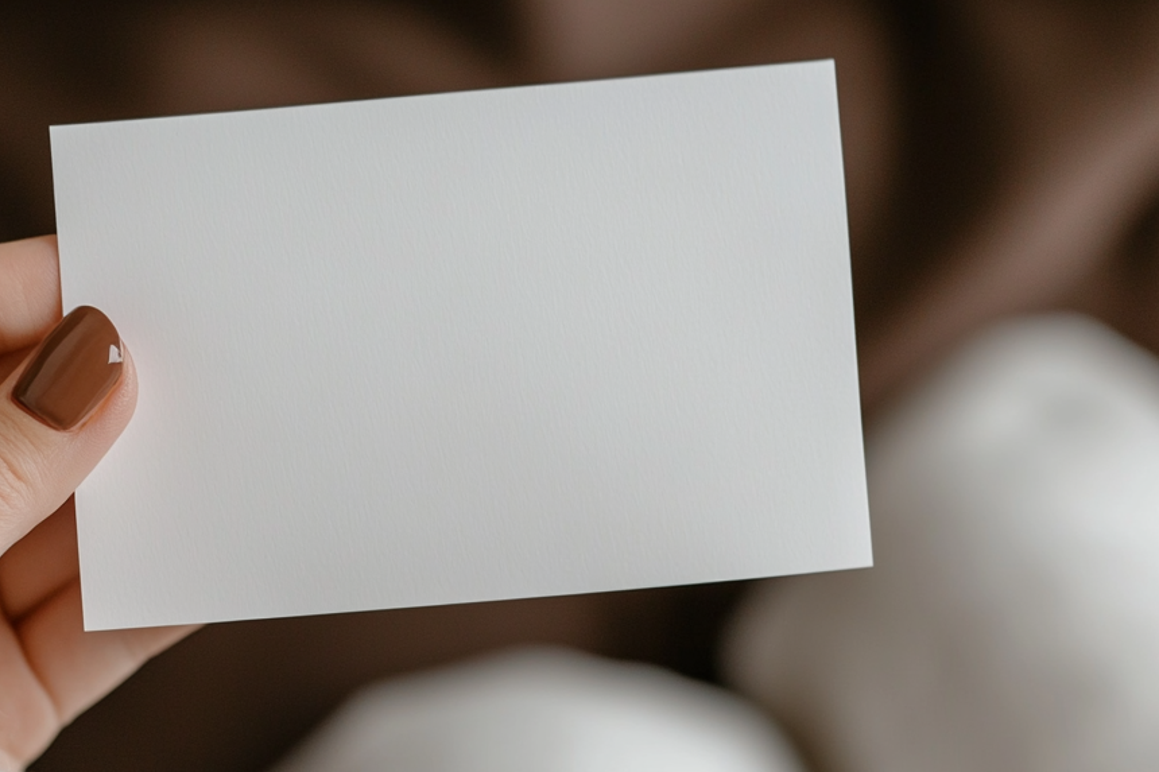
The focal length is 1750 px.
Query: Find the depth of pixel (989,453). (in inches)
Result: about 11.5 inches
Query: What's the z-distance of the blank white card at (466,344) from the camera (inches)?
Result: about 8.8 inches
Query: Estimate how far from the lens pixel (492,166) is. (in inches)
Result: about 8.8 inches
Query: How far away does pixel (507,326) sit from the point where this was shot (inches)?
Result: about 8.8 inches
